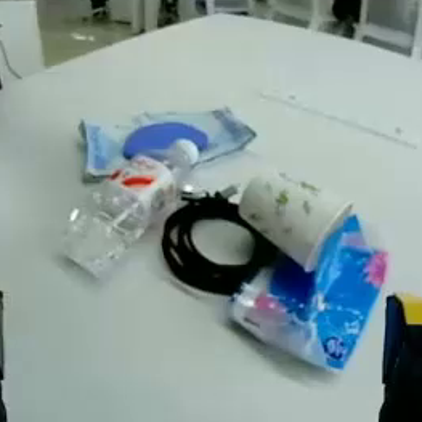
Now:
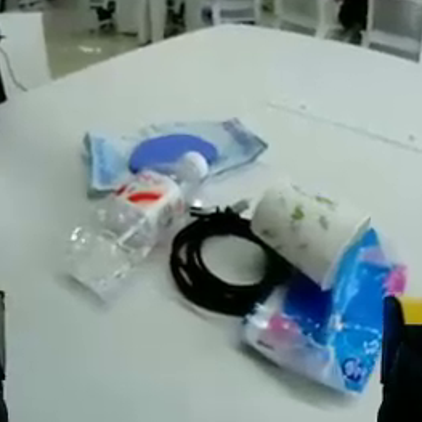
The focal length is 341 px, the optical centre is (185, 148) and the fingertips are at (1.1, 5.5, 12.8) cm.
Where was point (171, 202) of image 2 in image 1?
[163, 187]
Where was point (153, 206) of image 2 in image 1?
[146, 190]
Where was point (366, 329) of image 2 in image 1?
[348, 310]
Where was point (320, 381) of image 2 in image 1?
[302, 357]
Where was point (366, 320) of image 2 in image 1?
[348, 301]
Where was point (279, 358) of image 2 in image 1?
[264, 335]
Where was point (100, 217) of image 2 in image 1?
[95, 200]
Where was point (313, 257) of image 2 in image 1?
[297, 240]
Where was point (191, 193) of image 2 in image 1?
[182, 178]
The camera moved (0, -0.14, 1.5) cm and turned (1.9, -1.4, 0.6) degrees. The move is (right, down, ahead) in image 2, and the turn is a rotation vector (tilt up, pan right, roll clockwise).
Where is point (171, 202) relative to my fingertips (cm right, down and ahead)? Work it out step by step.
Same point in image 1: (163, 187)
Lens distortion: small
Corrected for the turn = (163, 187) rotated by (-1.9, 1.4, -0.6) degrees = (172, 199)
Parallax in y = 199 - 202 = -3 px, too small to triangulate
Depth by eye: about 30.1 cm
Right of the camera = (x - centre x) * depth / focal length = (171 - 185) * 30.1 / 341 = -1.2 cm
Down from the camera = (y - centre y) * depth / focal length = (202 - 148) * 30.1 / 341 = 4.8 cm
From the fingertips = (right, down, depth) - fingertips = (-1.2, 4.8, 30.1) - (1.1, 5.5, 12.8) = (-2.3, -0.7, 17.3) cm
Would closing now pinch that exact spot? no
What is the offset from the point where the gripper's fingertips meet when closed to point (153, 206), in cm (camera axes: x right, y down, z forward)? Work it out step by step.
Same point in image 1: (146, 190)
Lens distortion: small
Corrected for the turn = (146, 190) rotated by (-1.9, 1.4, -0.6) degrees = (155, 202)
Parallax in y = 202 - 206 = -4 px, too small to triangulate
Depth by eye: about 28.6 cm
Right of the camera = (x - centre x) * depth / focal length = (153 - 185) * 28.6 / 341 = -2.7 cm
Down from the camera = (y - centre y) * depth / focal length = (206 - 148) * 28.6 / 341 = 4.9 cm
From the fingertips = (right, down, depth) - fingertips = (-2.7, 4.9, 28.6) - (1.1, 5.5, 12.8) = (-3.8, -0.6, 15.8) cm
Would closing now pinch that exact spot? no
